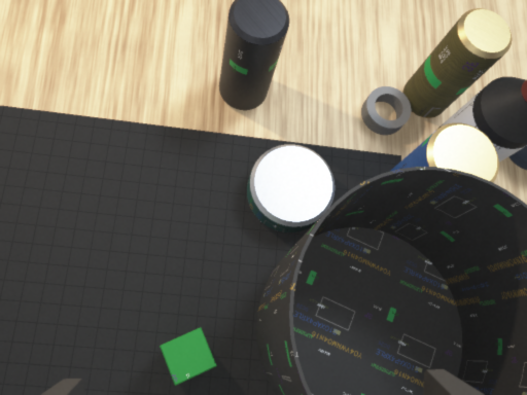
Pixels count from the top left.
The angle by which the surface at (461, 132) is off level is 0 degrees.
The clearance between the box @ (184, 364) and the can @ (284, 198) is 0.122 m.
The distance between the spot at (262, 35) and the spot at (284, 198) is 0.153 m.
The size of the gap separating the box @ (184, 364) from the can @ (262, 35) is 0.233 m.
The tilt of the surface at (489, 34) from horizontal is 0 degrees.
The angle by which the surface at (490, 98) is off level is 54 degrees.
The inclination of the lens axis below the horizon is 71 degrees.
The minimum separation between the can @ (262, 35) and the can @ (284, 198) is 0.057 m.
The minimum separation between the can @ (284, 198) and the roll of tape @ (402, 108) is 0.081 m.
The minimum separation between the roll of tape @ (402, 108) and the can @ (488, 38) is 0.004 m.
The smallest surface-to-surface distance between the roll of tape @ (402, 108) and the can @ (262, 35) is 0.108 m.
